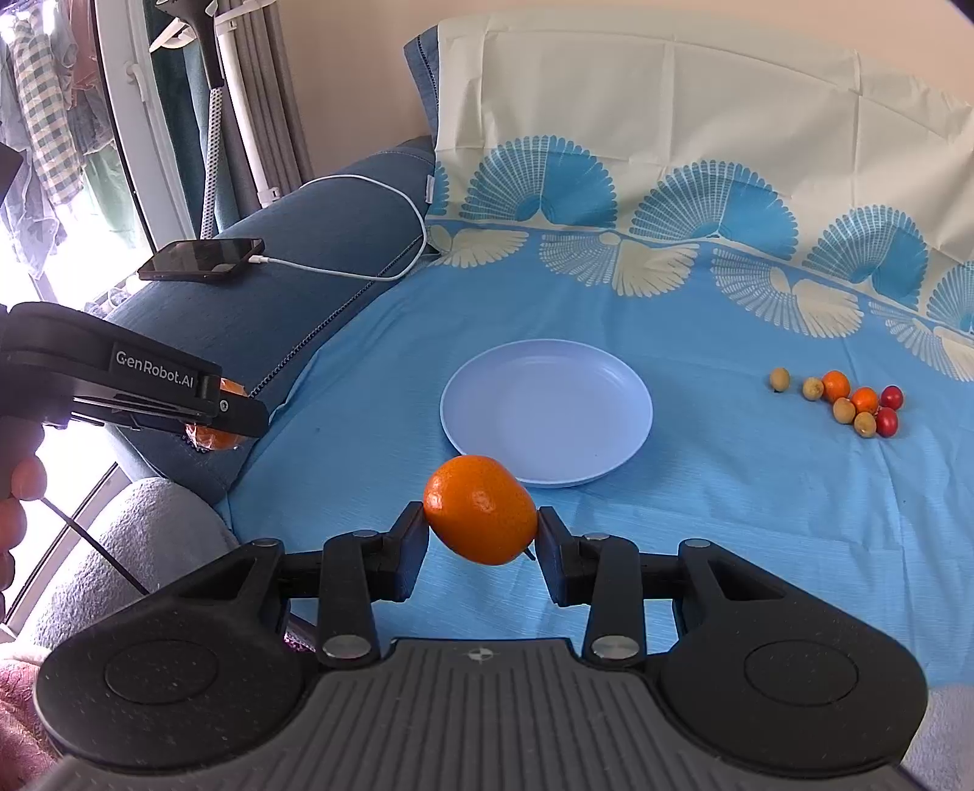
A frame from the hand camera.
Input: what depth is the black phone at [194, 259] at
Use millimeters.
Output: 401 mm
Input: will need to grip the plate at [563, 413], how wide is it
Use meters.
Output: 0.191 m
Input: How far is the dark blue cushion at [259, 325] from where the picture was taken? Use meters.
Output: 0.423 m
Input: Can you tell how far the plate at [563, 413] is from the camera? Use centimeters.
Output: 42.3 cm
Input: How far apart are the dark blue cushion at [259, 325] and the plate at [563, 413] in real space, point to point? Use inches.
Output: 12.5 in
